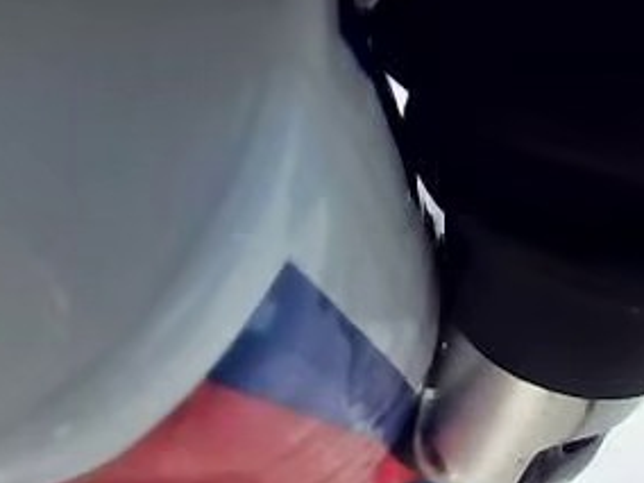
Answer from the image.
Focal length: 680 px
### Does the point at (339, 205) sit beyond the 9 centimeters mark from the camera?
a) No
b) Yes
a) No

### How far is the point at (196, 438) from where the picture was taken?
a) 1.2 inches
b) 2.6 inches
b) 2.6 inches

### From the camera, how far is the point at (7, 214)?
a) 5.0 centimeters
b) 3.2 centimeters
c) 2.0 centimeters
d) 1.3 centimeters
a) 5.0 centimeters

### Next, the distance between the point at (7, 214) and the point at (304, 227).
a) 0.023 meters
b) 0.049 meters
a) 0.023 meters

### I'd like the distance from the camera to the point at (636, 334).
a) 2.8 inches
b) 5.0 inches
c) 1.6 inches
a) 2.8 inches

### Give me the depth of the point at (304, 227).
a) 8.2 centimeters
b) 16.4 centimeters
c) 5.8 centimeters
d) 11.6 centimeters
c) 5.8 centimeters

